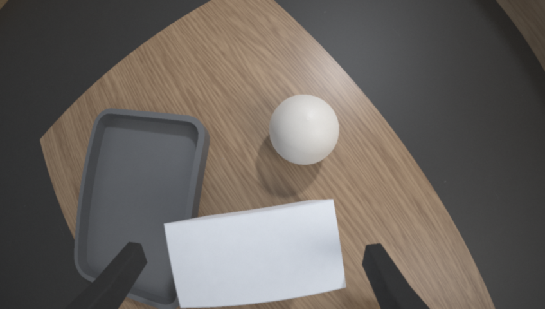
the ball at pixel column 304, row 129 left-right relation to gripper: right
the ball at pixel column 304, row 129 vertical alignment error from the tool axis, hand camera (cm; positive means down): -4.5
TCP to the box at pixel column 256, row 255 along tool axis (cm): 0.8
delta to point column 402, row 144 (gripper frame) (cm; use signs: + is right and down and forward): (13.3, -2.3, 12.5)
end effector lateral offset to the tray at pixel column 139, row 194 (cm; use signs: + is right): -11.4
tool tip to point column 172, row 117 (cm): 15.0
point column 419, row 223 horizontal side vs hand: right
fingertip plane to the ball at pixel column 304, row 129 (cm): 7.7
